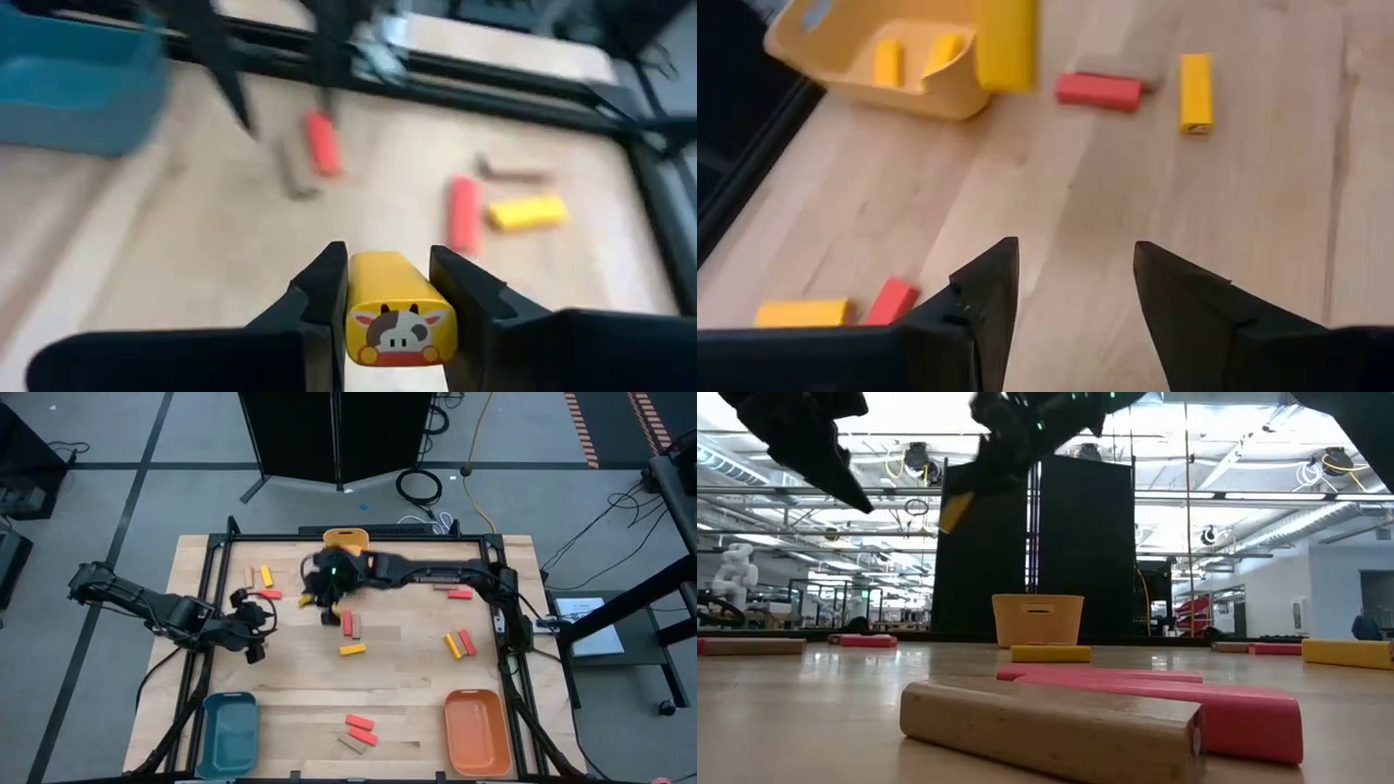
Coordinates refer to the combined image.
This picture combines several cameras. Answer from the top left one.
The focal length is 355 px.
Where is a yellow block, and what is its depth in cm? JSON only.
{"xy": [392, 276], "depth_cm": 8.8}
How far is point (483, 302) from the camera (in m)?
0.07
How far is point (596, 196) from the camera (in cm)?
38.1
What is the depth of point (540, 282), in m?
0.32
